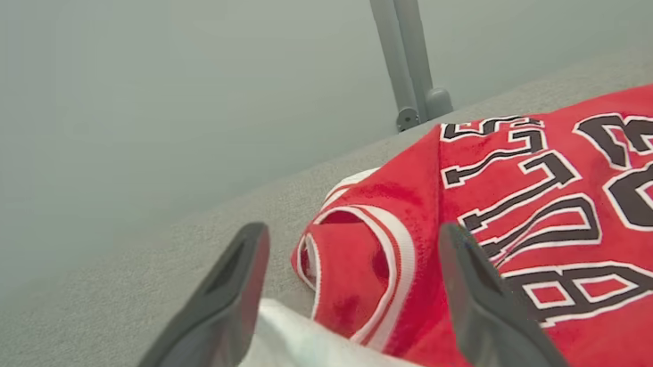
From the lens, pixel (474, 57) is about 69 cm away.
Relative to the camera, pixel (283, 108) sits at a depth of 66 cm.
Of pixel (564, 32) and pixel (201, 5), the camera is farther from pixel (564, 32).
Checking pixel (245, 293) against pixel (1, 191), the one with less depth is pixel (245, 293).
Pixel (130, 9) sits 55 cm from the camera.
